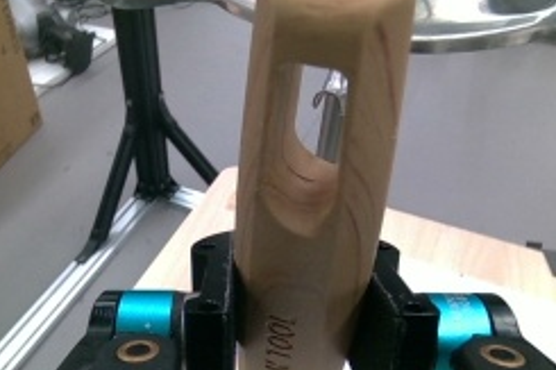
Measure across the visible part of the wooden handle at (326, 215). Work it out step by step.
Physical size ≈ 2.4 cm
Endpoints: (238, 204), (380, 222)
Size in pixels = √((380 − 238)² + (222 − 204)²) = 143 px
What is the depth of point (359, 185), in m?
0.076
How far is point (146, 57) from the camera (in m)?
1.267
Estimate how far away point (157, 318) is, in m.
0.085
